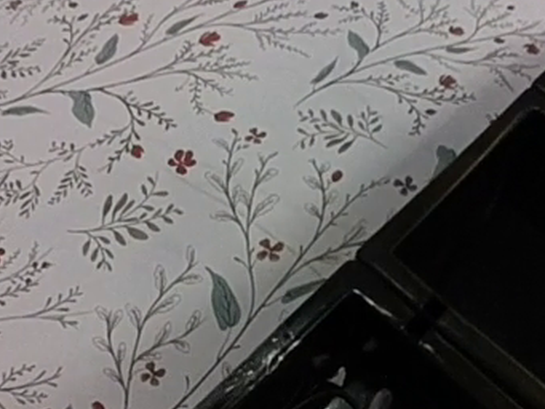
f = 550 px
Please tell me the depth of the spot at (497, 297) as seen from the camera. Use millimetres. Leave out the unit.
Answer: 254
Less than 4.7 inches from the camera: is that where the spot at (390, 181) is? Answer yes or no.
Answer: No.
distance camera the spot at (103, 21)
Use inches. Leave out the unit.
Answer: 15.6
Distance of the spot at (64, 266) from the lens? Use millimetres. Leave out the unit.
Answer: 290
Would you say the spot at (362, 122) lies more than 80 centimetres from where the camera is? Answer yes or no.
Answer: No.
